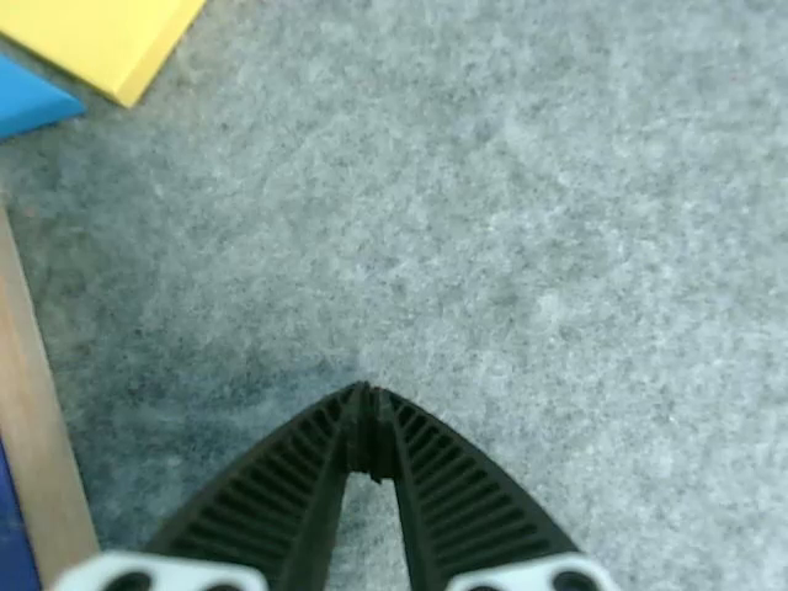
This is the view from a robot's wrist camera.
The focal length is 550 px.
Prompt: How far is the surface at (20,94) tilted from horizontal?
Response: 4°

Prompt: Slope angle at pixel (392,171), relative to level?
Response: 0°

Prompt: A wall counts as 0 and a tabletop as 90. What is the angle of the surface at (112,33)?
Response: 90°

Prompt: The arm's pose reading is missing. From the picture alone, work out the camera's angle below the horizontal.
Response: 82°

